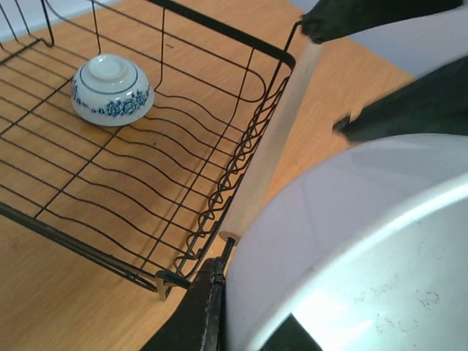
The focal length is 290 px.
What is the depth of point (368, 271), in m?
0.109
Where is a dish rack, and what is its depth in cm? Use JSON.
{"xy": [135, 197], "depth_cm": 37.5}
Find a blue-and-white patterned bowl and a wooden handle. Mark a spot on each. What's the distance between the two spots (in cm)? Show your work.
Blue-and-white patterned bowl: pixel (112, 94), depth ≈ 39.0 cm
Wooden handle: pixel (246, 206), depth ≈ 18.3 cm
Difference across the image ≈ 21.5 cm
Depth difference = 39.0 − 18.3 = 20.7 cm
Straight-line distance = √(difference across the image² + depth difference²) = √(21.5² + 20.7²) = 29.8 cm
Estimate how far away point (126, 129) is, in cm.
42.6
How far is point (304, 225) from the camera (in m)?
0.064
